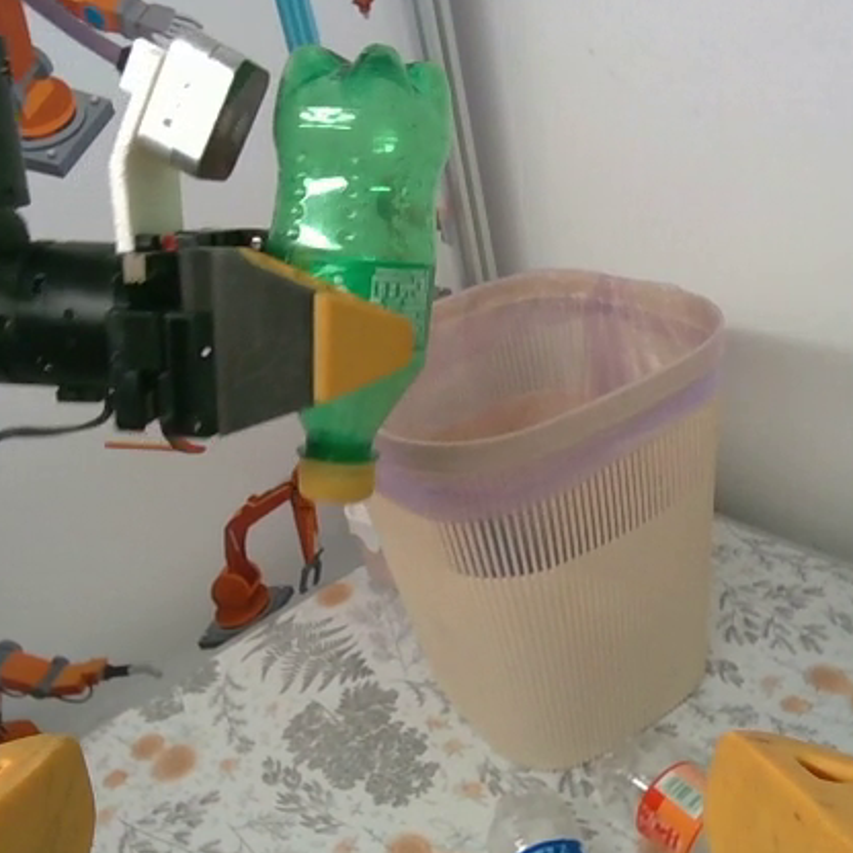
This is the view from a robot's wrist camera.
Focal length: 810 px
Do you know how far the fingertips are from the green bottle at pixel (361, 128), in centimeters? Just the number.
23.5
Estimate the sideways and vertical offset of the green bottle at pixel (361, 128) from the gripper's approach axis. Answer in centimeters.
1.1 to the left and 5.8 up
